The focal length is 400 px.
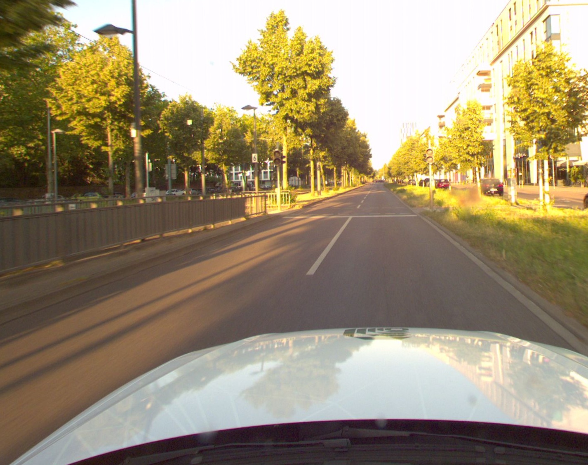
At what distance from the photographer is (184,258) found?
8.96 m

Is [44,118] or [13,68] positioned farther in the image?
[44,118]

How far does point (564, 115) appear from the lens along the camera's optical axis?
11600mm

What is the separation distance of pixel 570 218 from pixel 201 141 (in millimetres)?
32385

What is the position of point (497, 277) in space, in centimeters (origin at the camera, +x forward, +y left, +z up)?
(576, -310, -69)

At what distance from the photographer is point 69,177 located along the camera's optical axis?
206 ft

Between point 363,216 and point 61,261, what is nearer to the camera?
point 61,261

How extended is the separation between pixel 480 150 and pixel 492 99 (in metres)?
44.3

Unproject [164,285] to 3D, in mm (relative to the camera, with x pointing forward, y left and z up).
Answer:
(6722, 1869, -748)

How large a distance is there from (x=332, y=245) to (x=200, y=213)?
4228mm

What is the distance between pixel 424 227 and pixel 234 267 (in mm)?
6663

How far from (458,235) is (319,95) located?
15365 mm

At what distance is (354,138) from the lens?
54071 mm

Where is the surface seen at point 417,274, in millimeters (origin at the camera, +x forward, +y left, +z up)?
(6250, -1976, -672)

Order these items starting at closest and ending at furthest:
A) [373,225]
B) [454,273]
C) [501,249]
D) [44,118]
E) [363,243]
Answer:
[454,273], [501,249], [363,243], [373,225], [44,118]

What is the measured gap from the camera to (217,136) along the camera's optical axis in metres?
44.7

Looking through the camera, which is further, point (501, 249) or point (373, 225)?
point (373, 225)

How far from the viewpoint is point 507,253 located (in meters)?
6.82

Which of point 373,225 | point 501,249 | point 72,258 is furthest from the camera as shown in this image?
point 373,225

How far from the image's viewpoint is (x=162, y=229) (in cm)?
987

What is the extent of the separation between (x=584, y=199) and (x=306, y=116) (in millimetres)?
14536

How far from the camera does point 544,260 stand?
20.1ft

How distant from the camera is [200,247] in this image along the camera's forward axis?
10.1m
